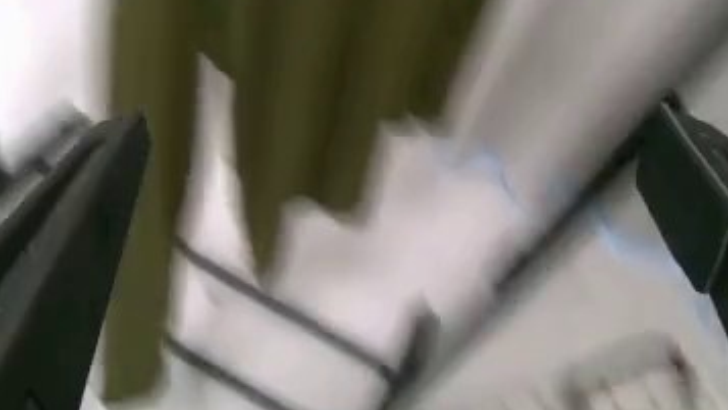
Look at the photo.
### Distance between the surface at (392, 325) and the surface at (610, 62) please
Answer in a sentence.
Taking depth into account, the surface at (392, 325) and the surface at (610, 62) are 1.9 feet apart.

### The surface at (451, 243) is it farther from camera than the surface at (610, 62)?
Yes

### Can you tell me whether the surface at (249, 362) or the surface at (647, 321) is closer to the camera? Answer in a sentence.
Measured from the camera, the closer of the surface at (249, 362) and the surface at (647, 321) is the surface at (249, 362).

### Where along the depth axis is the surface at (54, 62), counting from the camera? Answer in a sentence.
The camera is separated from the surface at (54, 62) by 4.1 feet.

